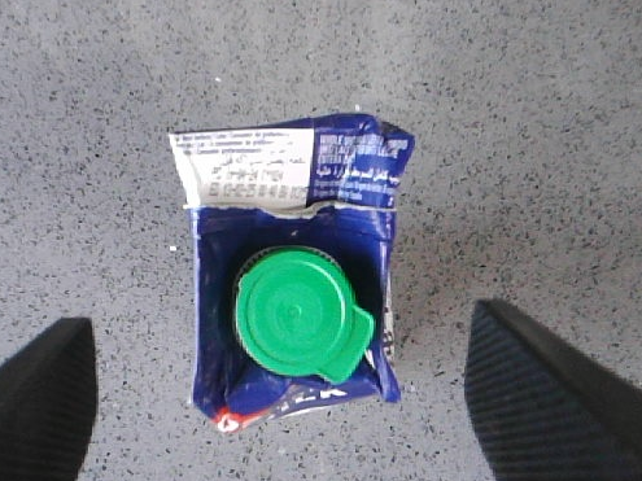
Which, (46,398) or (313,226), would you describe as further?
(313,226)

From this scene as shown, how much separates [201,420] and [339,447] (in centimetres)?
7.5

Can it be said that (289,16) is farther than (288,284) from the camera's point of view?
Yes

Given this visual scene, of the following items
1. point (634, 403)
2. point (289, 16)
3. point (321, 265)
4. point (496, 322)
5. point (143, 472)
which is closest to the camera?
point (634, 403)

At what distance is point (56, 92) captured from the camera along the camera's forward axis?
0.383m

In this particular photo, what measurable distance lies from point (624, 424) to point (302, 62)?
1.132 feet

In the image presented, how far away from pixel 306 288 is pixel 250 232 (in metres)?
0.022

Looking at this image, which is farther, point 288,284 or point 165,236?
point 165,236

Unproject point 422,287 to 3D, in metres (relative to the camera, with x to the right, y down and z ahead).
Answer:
(0.057, 0.026, 0.367)

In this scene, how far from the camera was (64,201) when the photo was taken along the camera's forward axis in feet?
1.214

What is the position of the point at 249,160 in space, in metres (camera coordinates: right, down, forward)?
(-0.019, -0.022, 0.169)

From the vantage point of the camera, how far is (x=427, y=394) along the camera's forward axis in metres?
0.356

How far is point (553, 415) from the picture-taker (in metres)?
0.087

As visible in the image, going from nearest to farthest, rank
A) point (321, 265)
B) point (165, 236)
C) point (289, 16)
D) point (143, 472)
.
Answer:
point (321, 265), point (143, 472), point (165, 236), point (289, 16)

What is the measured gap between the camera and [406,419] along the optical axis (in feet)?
1.159

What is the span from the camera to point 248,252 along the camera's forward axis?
17.5cm

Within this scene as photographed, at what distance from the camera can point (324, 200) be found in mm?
177

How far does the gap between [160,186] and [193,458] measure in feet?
0.498

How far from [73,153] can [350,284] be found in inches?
10.41

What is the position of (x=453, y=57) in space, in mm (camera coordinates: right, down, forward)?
(83, -114, 394)

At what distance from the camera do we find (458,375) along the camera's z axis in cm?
35.8

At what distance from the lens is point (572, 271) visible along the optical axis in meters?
0.369

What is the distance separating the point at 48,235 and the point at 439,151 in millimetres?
235
